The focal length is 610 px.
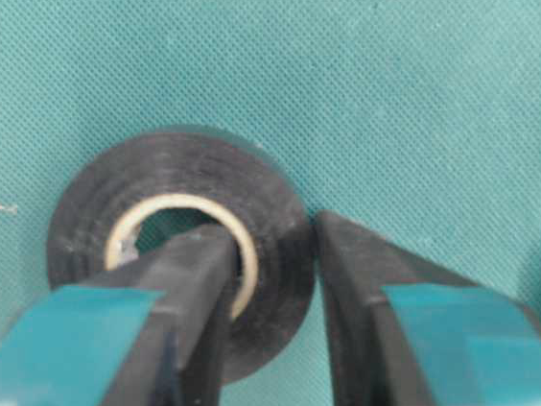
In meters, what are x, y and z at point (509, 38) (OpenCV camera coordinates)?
(0.061, -0.042, 0.156)

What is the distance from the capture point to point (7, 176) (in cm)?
16.2

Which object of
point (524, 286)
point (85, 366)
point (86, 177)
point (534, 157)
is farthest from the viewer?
point (534, 157)

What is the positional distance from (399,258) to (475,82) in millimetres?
73

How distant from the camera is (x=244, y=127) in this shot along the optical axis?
16.0 centimetres

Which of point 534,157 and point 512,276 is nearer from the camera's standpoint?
point 512,276

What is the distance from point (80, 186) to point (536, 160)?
11.7 centimetres

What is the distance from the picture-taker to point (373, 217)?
166 mm

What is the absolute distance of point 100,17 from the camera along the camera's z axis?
6.06 inches

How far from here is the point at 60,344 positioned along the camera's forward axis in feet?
0.25

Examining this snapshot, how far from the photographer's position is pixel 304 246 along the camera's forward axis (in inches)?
5.67

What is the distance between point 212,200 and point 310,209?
0.112 ft

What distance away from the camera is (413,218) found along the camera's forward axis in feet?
0.55

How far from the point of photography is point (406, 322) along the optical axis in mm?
80

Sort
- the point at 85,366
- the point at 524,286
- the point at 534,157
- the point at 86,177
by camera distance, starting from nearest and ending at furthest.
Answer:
the point at 85,366
the point at 524,286
the point at 86,177
the point at 534,157

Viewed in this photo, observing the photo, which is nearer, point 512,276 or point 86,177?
point 512,276

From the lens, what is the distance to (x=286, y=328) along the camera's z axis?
14.9 centimetres

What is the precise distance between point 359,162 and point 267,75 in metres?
0.03

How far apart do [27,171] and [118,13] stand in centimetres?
4.8

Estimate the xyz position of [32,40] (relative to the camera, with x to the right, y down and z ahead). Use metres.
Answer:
(-0.061, -0.041, 0.155)

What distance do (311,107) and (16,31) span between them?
7.8 centimetres

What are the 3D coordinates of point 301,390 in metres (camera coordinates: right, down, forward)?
(0.009, 0.054, 0.177)
